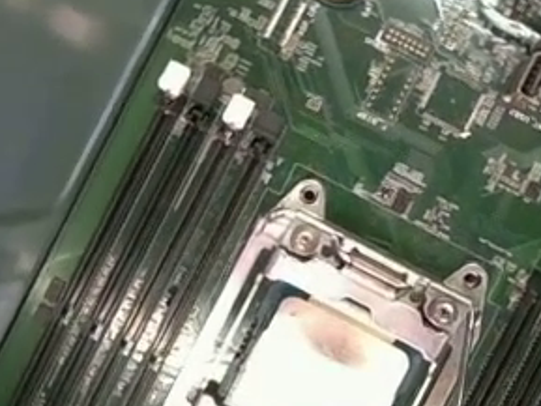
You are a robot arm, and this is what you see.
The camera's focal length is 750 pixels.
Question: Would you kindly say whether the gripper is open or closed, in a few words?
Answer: The gripper isn't visible

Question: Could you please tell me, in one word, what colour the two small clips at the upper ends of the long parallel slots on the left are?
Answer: White

Question: Tell me the distance between the surface at x=150, y=2 and the surface at x=495, y=21.
Answer: About 10.4 cm apart.

Question: So how far is the surface at x=425, y=184 from the cpu cover at pixel x=448, y=315?
Answer: Around 4.0 cm, point to point.

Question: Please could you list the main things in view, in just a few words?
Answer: Circuit board, processor, metal socket frame, memory slots

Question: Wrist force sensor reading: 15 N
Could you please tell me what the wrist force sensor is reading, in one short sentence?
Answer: The wrist force sensor reads 15 N.

Question: Camera-to-surface at x=425, y=184 range?
Answer: Around 22.6 cm.

